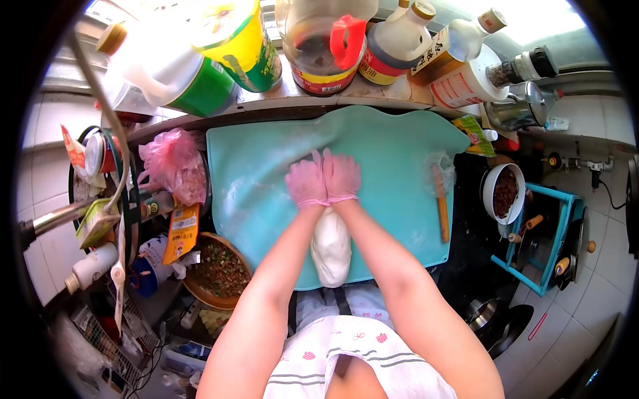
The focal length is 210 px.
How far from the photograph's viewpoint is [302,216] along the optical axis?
41.8cm

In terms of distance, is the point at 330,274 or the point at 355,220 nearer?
the point at 355,220

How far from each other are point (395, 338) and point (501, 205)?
0.46 metres

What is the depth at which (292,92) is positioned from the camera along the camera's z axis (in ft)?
1.10

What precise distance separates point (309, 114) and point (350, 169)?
0.516 feet

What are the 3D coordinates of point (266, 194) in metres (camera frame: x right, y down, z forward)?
(-0.162, -0.032, 0.494)

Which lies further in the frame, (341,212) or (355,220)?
(341,212)

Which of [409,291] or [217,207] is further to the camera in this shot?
[217,207]

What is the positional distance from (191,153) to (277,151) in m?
0.21

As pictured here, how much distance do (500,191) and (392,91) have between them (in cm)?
39.5

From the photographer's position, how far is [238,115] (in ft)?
1.32

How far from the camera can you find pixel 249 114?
407mm

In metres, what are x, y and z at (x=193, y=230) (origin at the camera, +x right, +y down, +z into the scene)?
(-0.337, 0.058, 0.419)

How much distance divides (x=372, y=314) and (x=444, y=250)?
0.31 metres

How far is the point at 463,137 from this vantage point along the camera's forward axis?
0.40 meters

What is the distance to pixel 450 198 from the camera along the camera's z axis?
542 mm

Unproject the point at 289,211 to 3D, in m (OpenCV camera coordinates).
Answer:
(-0.106, 0.011, 0.512)

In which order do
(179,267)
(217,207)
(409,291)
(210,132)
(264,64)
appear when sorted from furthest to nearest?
1. (217,207)
2. (210,132)
3. (179,267)
4. (409,291)
5. (264,64)

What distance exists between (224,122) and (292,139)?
17.7 cm

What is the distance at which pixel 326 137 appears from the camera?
1.404 feet

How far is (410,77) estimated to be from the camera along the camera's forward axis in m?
0.34

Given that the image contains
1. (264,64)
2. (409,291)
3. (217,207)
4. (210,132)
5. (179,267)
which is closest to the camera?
(264,64)

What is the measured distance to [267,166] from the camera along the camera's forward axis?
442 mm
